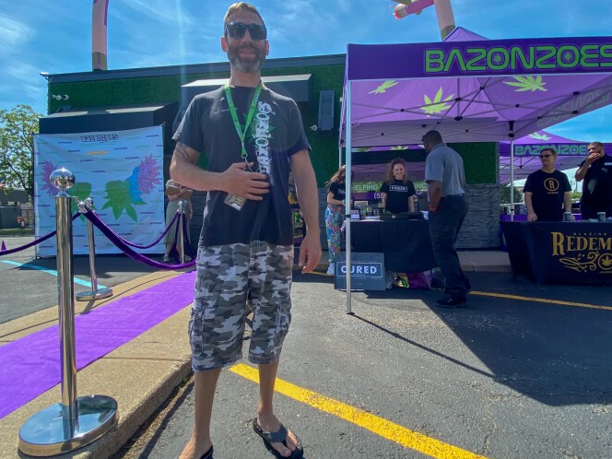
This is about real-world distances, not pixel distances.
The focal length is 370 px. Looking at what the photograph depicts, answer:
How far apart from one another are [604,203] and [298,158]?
238 inches

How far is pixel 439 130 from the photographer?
7743 mm

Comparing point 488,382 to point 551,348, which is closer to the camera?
point 488,382

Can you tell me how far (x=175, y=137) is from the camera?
169cm

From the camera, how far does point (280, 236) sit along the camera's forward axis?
1.67 meters

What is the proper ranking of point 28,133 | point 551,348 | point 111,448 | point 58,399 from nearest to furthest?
point 111,448
point 58,399
point 551,348
point 28,133

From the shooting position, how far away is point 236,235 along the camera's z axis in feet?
5.22

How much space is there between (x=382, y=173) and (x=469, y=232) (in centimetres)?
250

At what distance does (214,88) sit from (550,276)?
22.5 ft

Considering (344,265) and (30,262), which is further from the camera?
(30,262)

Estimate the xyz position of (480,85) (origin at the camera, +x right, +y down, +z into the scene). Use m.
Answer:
(2.79, -2.31, 5.81)

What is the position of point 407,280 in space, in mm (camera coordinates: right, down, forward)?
(1461, 729, 5273)

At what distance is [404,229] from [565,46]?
2.74 metres

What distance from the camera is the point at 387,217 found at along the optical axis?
535 cm

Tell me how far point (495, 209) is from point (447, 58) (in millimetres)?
5603

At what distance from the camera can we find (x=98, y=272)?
6685mm

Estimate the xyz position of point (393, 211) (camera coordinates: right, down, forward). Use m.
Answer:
(1.32, -0.28, 5.56)

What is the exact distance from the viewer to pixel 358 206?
6202 millimetres

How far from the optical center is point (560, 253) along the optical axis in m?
4.99

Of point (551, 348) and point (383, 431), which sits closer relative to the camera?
point (383, 431)

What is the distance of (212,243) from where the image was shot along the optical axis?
1611 millimetres

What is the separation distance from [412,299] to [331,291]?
1.10 meters

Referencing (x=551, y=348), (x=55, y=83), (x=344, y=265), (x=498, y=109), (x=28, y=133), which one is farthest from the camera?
(x=28, y=133)
